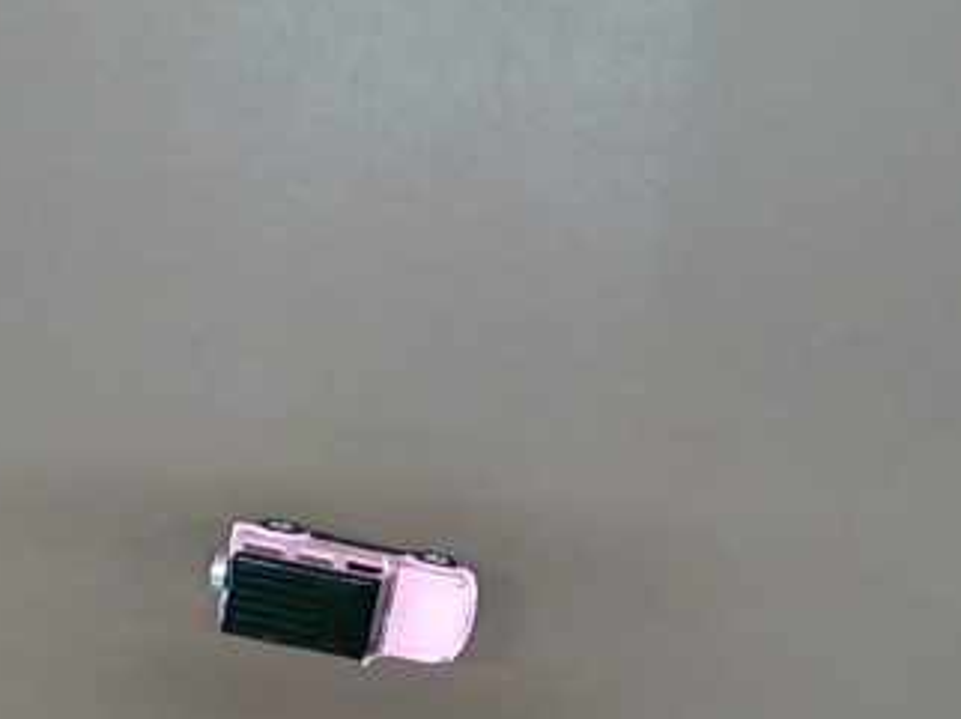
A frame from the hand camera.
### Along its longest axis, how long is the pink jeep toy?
13 cm

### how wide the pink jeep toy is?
6 cm

